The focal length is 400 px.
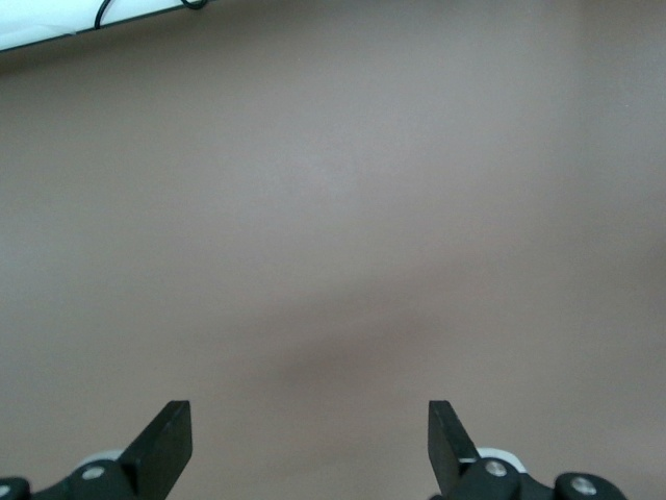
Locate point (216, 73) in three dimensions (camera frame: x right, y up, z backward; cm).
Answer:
(-17.3, 26.2, -58.1)

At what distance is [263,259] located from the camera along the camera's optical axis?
60.3cm

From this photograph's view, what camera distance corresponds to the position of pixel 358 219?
1.970 ft

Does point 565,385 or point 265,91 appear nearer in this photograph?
point 265,91

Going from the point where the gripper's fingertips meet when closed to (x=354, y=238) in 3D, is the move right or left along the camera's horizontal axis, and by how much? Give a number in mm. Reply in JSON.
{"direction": "right", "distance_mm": 37}

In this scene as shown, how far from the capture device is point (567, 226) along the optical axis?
1.988 ft

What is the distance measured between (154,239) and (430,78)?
1.543 feet

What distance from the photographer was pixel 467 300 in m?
0.612

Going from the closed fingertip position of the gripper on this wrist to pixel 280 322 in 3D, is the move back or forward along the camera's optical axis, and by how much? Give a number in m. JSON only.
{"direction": "forward", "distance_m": 0.446}

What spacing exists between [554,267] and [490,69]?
0.310 metres

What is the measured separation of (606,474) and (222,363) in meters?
0.631

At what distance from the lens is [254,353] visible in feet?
2.011

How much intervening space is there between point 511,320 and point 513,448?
0.675 ft

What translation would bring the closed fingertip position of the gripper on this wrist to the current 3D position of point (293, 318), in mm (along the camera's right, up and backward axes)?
(-53, -34, -446)

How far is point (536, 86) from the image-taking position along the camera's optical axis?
0.590 m

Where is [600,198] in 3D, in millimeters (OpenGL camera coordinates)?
(400, 85, -604)

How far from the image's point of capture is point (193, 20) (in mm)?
575

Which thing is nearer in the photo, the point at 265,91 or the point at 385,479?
the point at 265,91

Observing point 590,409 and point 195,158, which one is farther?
point 590,409

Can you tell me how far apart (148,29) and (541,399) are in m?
0.809

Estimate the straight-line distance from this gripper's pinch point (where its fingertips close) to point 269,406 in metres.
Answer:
0.496

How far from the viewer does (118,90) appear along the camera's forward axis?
581 millimetres

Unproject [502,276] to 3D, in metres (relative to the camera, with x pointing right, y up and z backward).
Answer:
(0.252, -0.033, -0.610)

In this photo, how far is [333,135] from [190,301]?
326mm

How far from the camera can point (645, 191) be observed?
1.981ft
